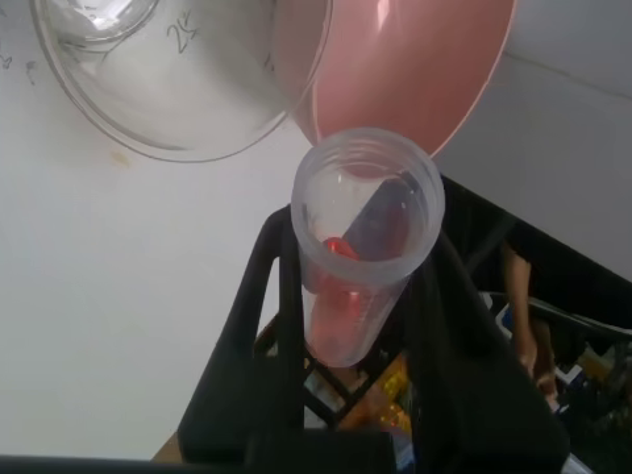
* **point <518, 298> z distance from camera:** 0.875 metres
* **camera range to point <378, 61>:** 0.277 metres
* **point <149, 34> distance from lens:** 0.196 metres
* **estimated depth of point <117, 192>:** 0.230 metres
